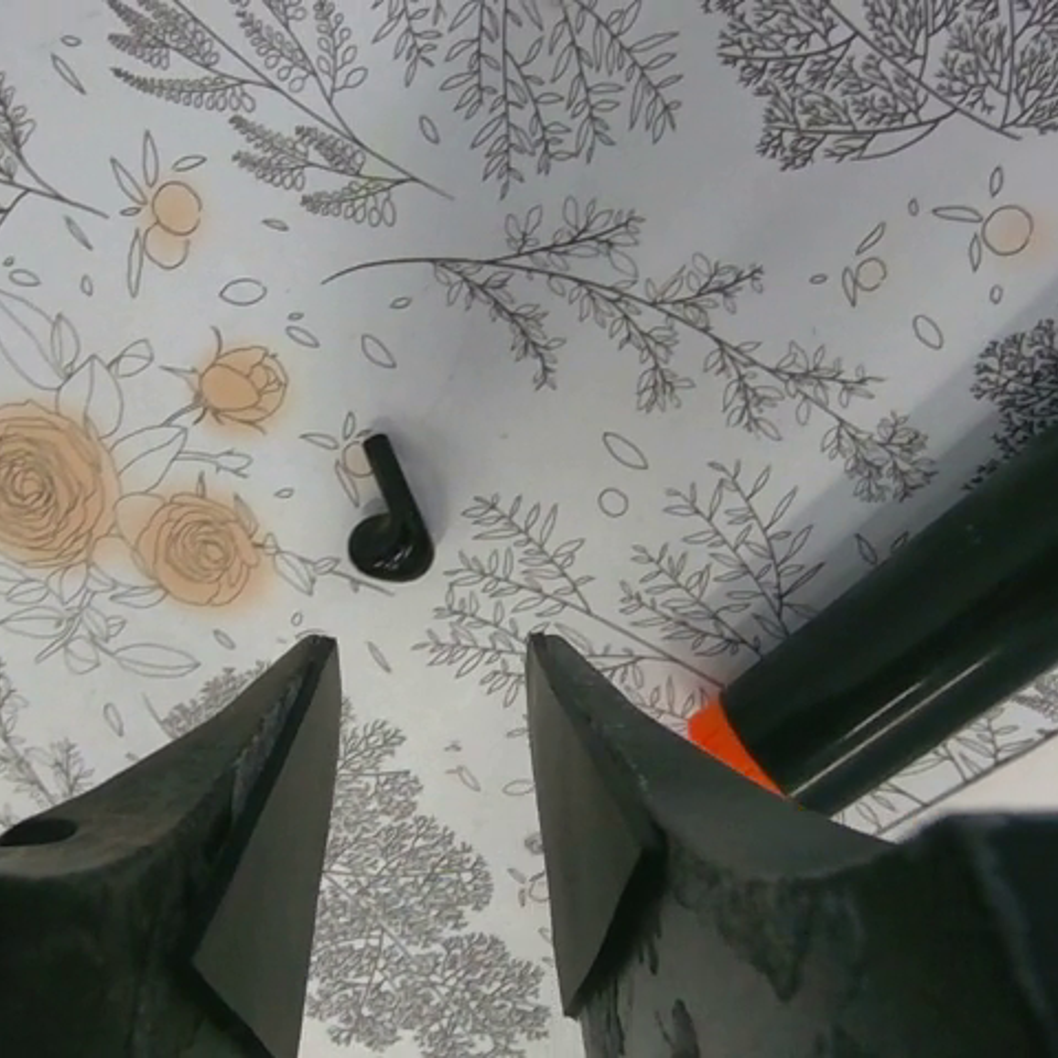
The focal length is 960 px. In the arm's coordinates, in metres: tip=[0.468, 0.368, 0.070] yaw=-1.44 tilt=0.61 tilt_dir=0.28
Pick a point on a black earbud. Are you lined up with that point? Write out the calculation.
Black earbud: at (391, 545)
Spot straight below the gripper: (465, 545)
Gap right in the image ≈ -0.016 m
Gap up in the image ≈ 0.000 m
Image right, in the arm's axes = (cos(yaw), sin(yaw)) = (cos(-1.44), sin(-1.44)) = (0.130, -0.991)
Image up, in the arm's axes = (-sin(yaw), cos(yaw)) = (0.991, 0.130)
Move = gap right × image right + gap up × image up = -0.016 × (0.130, -0.991) + 0.000 × (0.991, 0.130) = (-0.002, 0.016) m
New position = tip + move = (0.468, 0.368) + (-0.002, 0.016) = (0.466, 0.384) m
Length of the move = √((-0.002)² + 0.016²) = 0.016 m
Lined up (within 0.02 m)? 0.016 < 0.02, so yes
